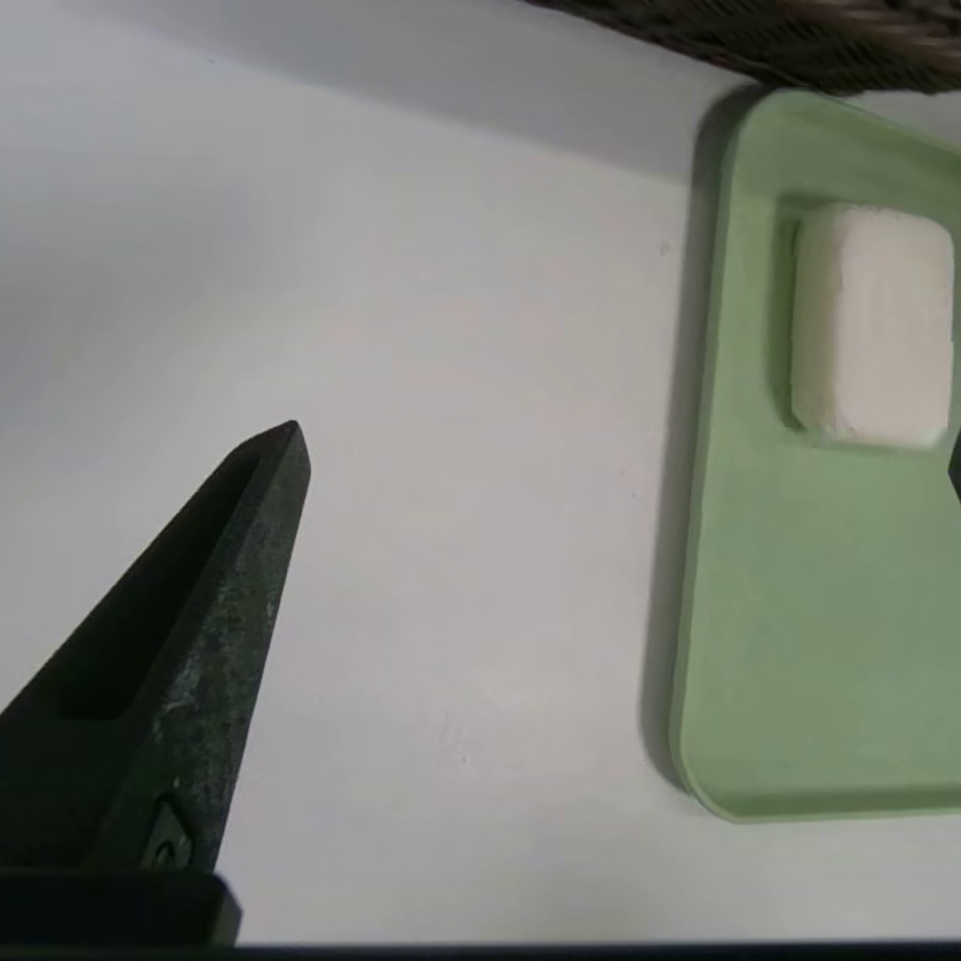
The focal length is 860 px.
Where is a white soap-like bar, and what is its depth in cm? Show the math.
Location: (874, 325)
Endpoints: (866, 445), (879, 207)
Span in the image = sqrt((879 - 866)^2 + (445 - 207)^2) = 238 px
Physical span: about 8.6 cm
Depth = focal length * physical span / span in the image = 860 * 8.6 / 238 = 31.1 cm
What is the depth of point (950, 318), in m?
0.32
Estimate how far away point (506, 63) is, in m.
0.29
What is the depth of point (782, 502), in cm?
32.2
